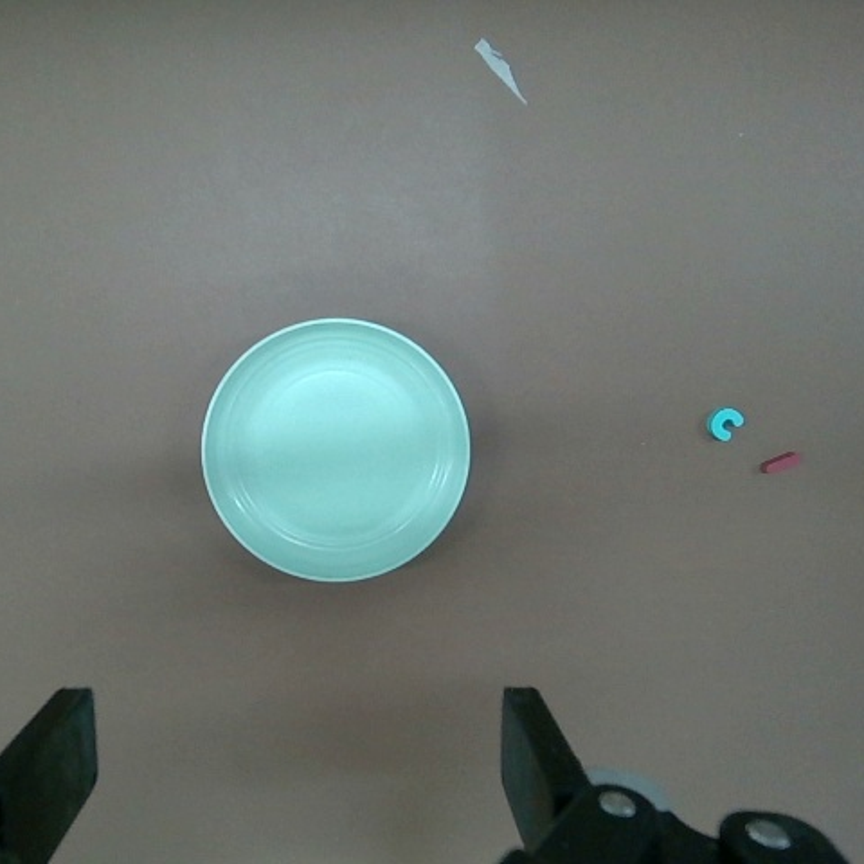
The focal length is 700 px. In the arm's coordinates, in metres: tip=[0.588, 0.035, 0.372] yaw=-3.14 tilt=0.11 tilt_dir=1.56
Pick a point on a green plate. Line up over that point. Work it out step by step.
Green plate: at (335, 436)
Where the gripper would land: (330, 424)
Offset right in the image ≈ 0.003 m
Offset up in the image ≈ -0.009 m
Image right, in the arm's axes = (cos(yaw), sin(yaw)) = (cos(-3.14), sin(-3.14)) = (-1.000, -0.002)
Image up, in the arm's axes = (-sin(yaw), cos(yaw)) = (0.002, -1.000)
Move = offset right × image right + offset up × image up = 0.003 × (-1.000, -0.002) + (-0.009) × (0.002, -1.000) = (-0.003, 0.009) m
New position = tip + move = (0.588, 0.035) + (-0.003, 0.009) = (0.585, 0.044) m
Distance to move = √((-0.003)² + 0.009²) = 0.009 m
Lined up to begin with (within 0.02 m)? 0.009 < 0.02, so yes
